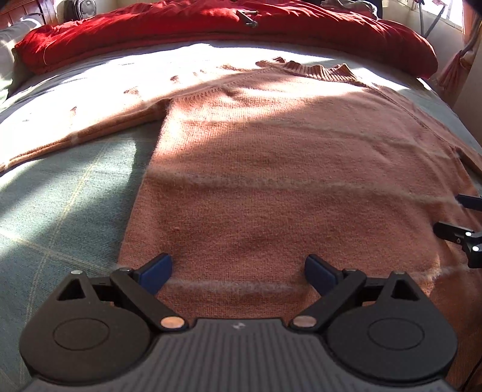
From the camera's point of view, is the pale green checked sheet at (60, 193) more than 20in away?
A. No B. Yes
A
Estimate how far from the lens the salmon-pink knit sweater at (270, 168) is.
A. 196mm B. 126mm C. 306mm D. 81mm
A
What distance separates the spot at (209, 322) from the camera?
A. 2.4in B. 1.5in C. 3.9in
A
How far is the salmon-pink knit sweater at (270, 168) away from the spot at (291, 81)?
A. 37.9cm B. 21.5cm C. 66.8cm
B
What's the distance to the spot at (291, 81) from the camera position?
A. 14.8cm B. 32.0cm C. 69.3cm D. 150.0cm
B
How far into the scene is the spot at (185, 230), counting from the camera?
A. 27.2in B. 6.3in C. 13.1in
B
